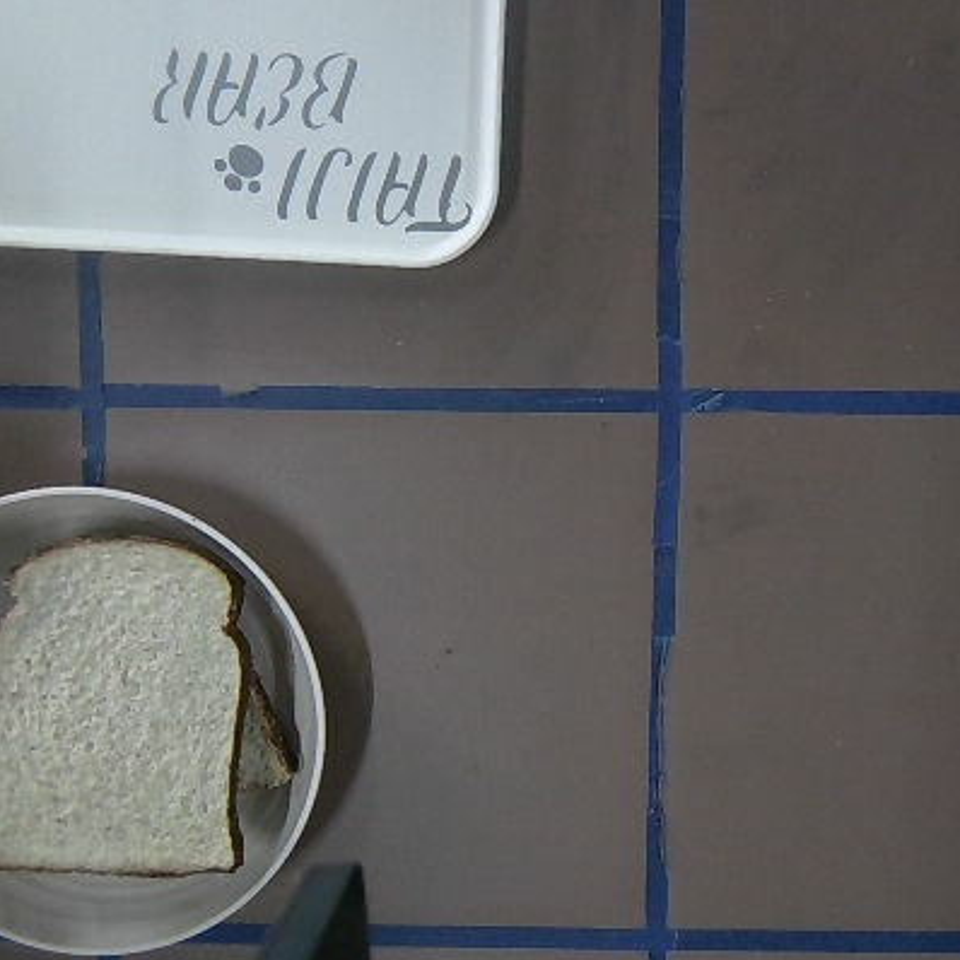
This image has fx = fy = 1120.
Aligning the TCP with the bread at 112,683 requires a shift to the left.
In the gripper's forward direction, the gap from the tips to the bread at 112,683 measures 11 in.
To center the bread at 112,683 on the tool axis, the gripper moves 8 in to the left and 2 in down.
